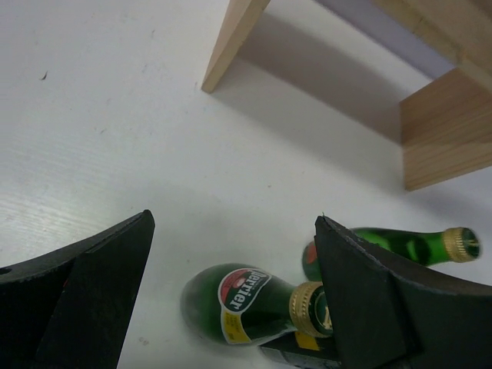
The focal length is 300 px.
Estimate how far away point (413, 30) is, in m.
0.266
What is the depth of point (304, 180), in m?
0.424
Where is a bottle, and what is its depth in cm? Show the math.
Pixel: (234, 304)
Edges: (256, 267), (256, 344)
Apparent size = 344 - 267 = 77 px
Physical size ≈ 5.2 cm
Distance from the camera = focal length * physical size / apparent size = 300 * 5.2 / 77 = 20.3 cm
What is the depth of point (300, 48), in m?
0.509
